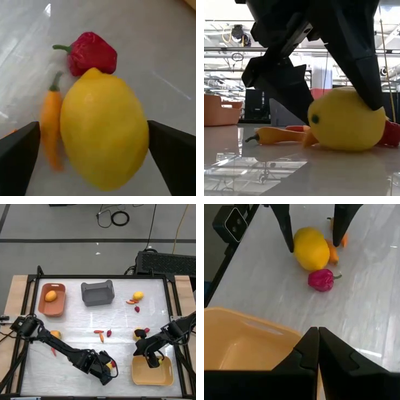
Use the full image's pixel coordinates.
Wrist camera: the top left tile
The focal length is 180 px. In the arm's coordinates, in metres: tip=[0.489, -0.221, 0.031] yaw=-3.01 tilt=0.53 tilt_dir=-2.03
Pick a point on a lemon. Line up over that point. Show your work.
Lemon: pixel (103, 128)
Where the gripper would land: (91, 130)
Offset right in the image ~ -0.005 m, after correcting for the viewing angle (in raw pixels, the point is right of the landing spot)
Offset up in the image ~ 0.004 m
Image right, in the arm's axes = (cos(yaw), sin(yaw)) = (cos(-3.01), sin(-3.01)) = (-0.991, -0.131)
Image up, in the arm's axes = (-sin(yaw), cos(yaw)) = (0.131, -0.991)
Move = offset right * image right + offset up * image up = -0.005 * (-0.991, -0.131) + 0.004 * (0.131, -0.991) = (0.005, -0.003) m
Goal = tip + move = (0.489, -0.221) + (0.005, -0.003) = (0.494, -0.224) m
Distance to move = sqrt(0.005**2 + (-0.003)**2) = 0.006 m
Already lined up (within 0.02 m)? 0.006 < 0.02, so yes
